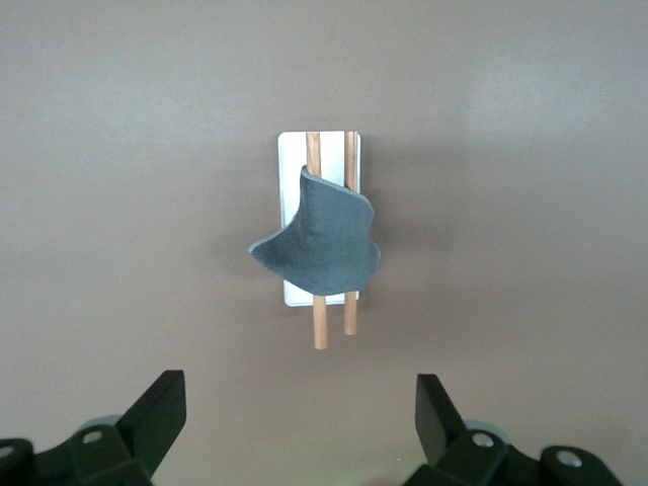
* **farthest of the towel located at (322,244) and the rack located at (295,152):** rack
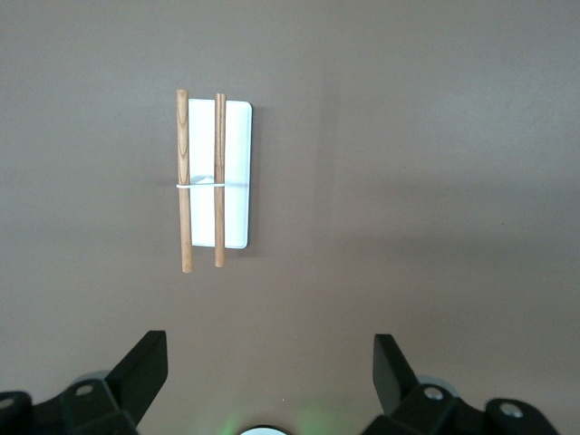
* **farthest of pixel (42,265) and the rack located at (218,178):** pixel (42,265)
